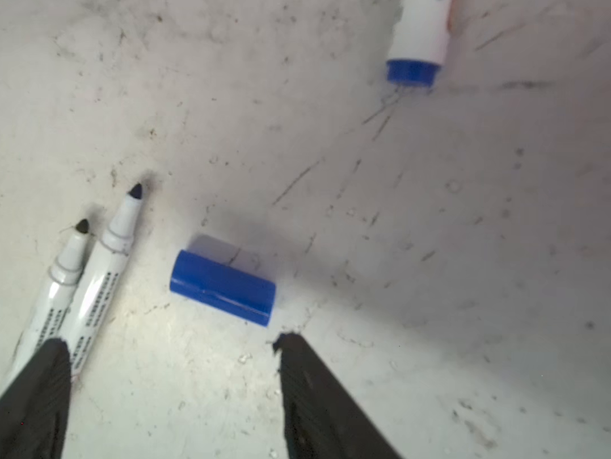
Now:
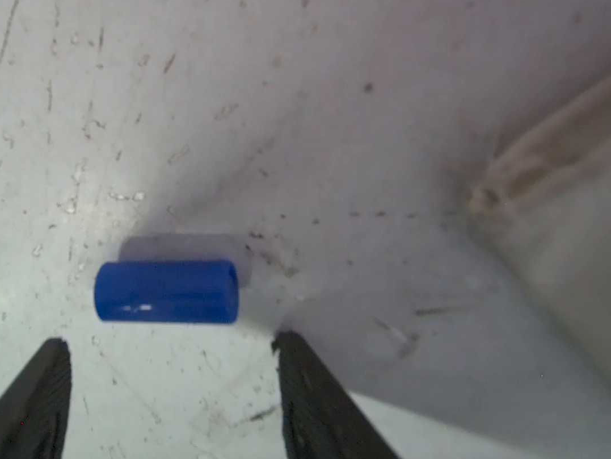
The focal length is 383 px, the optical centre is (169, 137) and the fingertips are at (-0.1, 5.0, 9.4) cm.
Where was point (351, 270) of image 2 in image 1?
[544, 458]
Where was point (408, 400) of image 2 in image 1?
out of view
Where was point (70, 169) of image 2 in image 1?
[307, 302]
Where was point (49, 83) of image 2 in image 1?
[313, 234]
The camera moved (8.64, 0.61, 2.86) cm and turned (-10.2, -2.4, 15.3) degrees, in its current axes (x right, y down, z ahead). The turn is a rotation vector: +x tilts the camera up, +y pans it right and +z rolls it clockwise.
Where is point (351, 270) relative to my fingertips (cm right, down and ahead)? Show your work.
Same point in image 1: (544, 458)
Lens distortion: small
Without the rotation = (544, 458) rotated by (10.2, 2.4, -15.3) degrees = (596, 267)
Parallax in x = 596 − 351 = 245 px
Pixels from centre = 596 − 169 = 427 px
Depth = (focal length × move right − pixels from centre × move ahead) ÷ parallax = (383 × 8.64 − 427 × 2.86) ÷ 245 = (3309.12 − 1221.22) ÷ 245 = 2087.9 ÷ 245 = 8.5 cm
Right of the camera ≈ 4.1 cm
Down from the camera ≈ 2.8 cm
Offset = (right, down, depth) − fingertips = (4.1, 2.8, 8.5) − (-0.1, 5.0, 9.4) = (4.2, -2.2, -0.9) cm
Between the fingers? no
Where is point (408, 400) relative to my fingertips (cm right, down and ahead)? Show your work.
Same point in image 1: out of view, so can't triangulate
Depth by eye ≈ 8.8 cm
Right of the camera ≈ 5.6 cm
Down from the camera ≈ 5.7 cm
Offset = (right, down, depth) − fingertips = (5.6, 5.7, 8.8) − (-0.1, 5.0, 9.4) = (5.7, 0.7, -0.6) cm
Between the fingers? no
